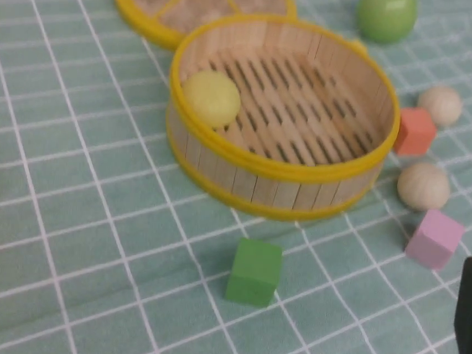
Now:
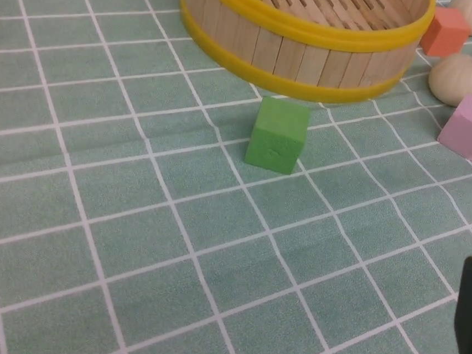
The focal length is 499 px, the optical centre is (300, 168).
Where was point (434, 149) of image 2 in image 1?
[401, 262]
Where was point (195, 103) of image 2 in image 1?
[180, 238]
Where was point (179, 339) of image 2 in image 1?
out of view
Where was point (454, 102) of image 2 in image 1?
[421, 209]
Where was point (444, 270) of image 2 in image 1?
out of view
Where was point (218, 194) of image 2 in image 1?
[200, 337]
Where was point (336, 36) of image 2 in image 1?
[305, 173]
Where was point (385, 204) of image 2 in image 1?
[354, 331]
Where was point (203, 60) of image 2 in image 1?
[188, 186]
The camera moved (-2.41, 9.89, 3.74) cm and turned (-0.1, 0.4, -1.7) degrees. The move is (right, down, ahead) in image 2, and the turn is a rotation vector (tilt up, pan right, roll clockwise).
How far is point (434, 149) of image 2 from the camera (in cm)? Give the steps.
Match in image 1: (401, 262)
Lens distortion: small
With the camera's turn undone = (401, 262) rotated by (0.1, -0.4, 1.7) degrees = (395, 264)
Shift in y = 264 - 149 = 115 px
Pixels from centre = 264 - 168 = 96 px
Depth = (focal length × move down - pixels from centre × move ahead) / shift = (499 × 9.89 - 96 × 3.74) / 115 = (4935.11 - 359.04) / 115 = 4576.07 / 115 = 39.8 cm
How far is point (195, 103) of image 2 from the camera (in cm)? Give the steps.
Match in image 1: (180, 238)
Lens distortion: small
With the camera's turn undone = (180, 238) rotated by (0.1, -0.4, 1.7) degrees = (174, 234)
Shift in y = 234 - 103 = 131 px
Pixels from centre = 234 - 168 = 66 px
Depth = (focal length × move down - pixels from centre × move ahead) / shift = (499 × 9.89 - 66 × 3.74) / 131 = (4935.11 - 246.84) / 131 = 4688.27 / 131 = 35.8 cm
